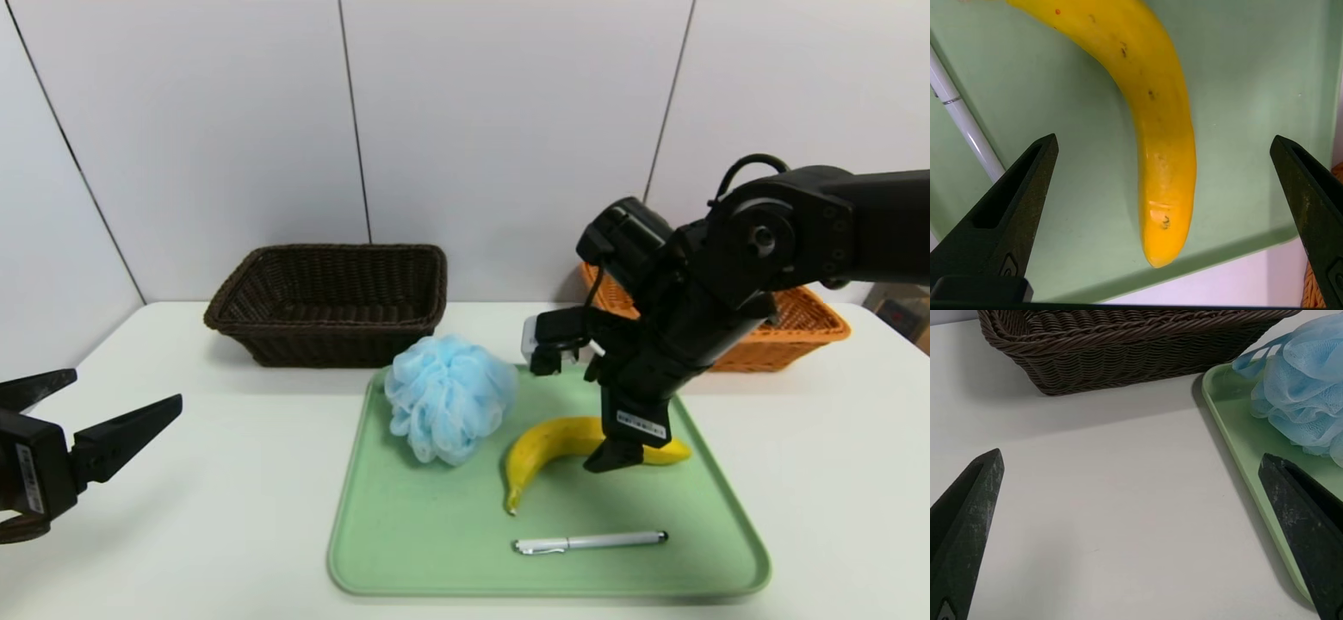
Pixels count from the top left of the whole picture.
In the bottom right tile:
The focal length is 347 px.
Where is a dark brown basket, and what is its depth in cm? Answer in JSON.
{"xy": [1136, 331], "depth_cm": 28.3}
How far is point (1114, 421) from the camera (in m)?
0.361
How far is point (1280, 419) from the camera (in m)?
0.314
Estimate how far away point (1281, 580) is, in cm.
27.4
